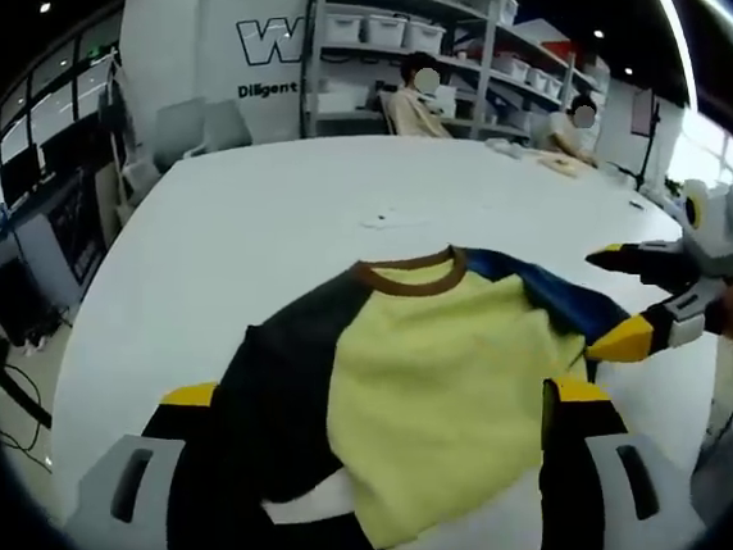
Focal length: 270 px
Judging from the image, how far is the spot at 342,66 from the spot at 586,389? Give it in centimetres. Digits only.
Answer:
269.9
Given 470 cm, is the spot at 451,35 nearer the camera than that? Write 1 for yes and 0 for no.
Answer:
1
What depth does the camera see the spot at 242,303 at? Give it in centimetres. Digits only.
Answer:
26.2
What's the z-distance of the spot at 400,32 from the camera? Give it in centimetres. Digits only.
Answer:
139.7
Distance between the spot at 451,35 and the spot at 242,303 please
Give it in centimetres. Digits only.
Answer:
323.9
